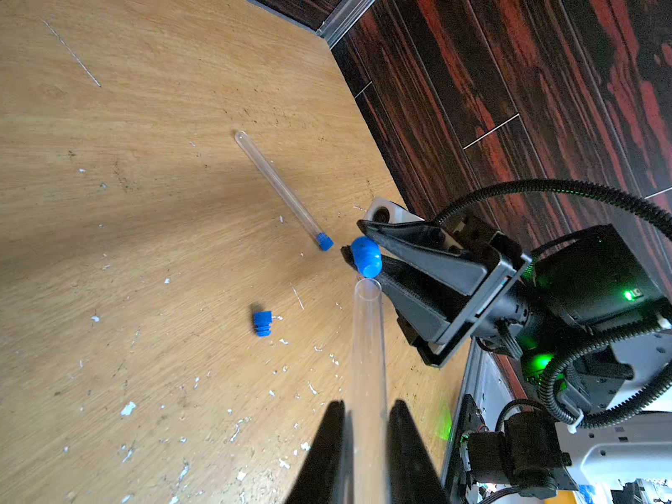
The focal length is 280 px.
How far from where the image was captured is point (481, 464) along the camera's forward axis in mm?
389

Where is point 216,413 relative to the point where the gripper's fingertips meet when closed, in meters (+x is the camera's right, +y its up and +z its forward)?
(-0.098, -0.062, 0.126)

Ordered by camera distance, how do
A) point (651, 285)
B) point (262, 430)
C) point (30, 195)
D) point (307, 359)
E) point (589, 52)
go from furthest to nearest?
point (589, 52)
point (307, 359)
point (262, 430)
point (30, 195)
point (651, 285)

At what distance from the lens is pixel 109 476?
17.3 cm

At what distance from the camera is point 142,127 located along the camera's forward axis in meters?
0.26

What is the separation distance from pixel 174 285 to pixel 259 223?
0.11m

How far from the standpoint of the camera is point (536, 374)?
20.5cm

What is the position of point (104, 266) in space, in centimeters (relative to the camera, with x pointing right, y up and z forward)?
(-15.4, -0.9, 20.6)

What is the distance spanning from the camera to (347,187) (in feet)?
1.52

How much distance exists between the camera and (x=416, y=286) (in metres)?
0.18

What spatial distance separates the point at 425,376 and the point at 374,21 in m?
0.65

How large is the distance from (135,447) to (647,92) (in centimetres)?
74.6

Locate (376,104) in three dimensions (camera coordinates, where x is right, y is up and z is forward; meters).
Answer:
(0.095, 0.309, 0.631)

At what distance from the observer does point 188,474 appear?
197 mm

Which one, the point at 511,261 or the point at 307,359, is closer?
the point at 511,261

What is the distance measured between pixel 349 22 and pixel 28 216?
628 millimetres

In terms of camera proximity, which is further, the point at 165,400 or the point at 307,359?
the point at 307,359

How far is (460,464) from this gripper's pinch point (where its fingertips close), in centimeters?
42.2

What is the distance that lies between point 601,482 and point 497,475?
11.8 cm

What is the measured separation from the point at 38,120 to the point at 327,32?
55.1 cm

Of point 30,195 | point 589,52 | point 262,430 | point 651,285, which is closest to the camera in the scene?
point 651,285

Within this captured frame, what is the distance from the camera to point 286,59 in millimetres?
469

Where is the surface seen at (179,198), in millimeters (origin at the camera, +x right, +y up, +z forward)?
(-134, 44, 260)

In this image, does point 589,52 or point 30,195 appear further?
point 589,52

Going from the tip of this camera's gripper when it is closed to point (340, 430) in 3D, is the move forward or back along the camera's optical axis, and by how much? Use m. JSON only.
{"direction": "back", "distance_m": 0.021}

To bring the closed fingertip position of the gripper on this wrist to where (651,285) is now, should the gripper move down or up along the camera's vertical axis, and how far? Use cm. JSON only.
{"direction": "up", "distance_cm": 3.2}

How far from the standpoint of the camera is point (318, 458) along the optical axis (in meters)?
0.06
